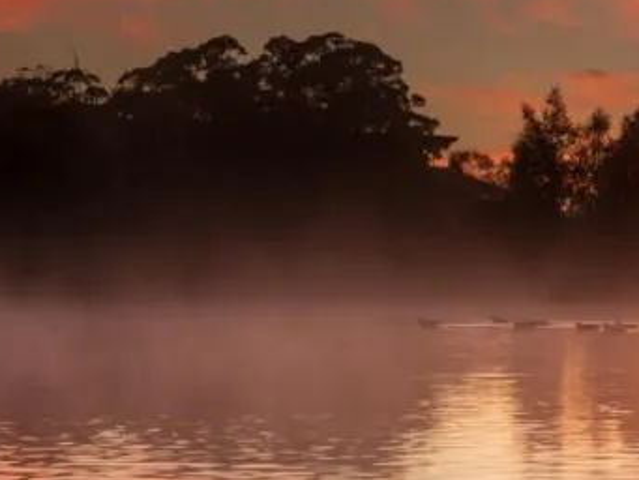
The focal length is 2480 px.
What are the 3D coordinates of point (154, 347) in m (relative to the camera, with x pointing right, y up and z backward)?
(-2.44, -1.60, -37.06)

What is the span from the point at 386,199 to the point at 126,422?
6193 cm

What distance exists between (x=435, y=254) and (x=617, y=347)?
134 feet

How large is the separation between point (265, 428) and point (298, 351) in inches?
754

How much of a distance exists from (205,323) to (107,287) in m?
21.6

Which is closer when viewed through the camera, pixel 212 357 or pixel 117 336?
pixel 212 357

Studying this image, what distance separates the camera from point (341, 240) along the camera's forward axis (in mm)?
79114

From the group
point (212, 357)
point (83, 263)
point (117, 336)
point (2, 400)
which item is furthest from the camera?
point (83, 263)

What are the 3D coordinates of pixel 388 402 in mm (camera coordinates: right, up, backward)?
(601, -1413, -21616)

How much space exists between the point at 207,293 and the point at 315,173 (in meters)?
6.75

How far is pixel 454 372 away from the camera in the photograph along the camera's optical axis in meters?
28.6

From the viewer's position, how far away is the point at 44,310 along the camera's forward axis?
66107 mm

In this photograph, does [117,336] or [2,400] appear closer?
[2,400]

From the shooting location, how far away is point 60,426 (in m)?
18.0

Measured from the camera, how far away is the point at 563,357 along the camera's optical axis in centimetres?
3299

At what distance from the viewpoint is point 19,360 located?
31559mm

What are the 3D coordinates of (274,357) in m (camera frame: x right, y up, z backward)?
(-0.62, -1.61, -34.29)

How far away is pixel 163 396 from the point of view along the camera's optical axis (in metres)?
22.4

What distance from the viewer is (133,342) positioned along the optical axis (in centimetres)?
3990

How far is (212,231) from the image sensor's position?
7919cm

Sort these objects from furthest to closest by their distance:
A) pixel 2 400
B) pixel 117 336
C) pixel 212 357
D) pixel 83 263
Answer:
pixel 83 263 → pixel 117 336 → pixel 212 357 → pixel 2 400

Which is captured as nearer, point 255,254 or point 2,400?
point 2,400

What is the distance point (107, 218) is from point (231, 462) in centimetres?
6396
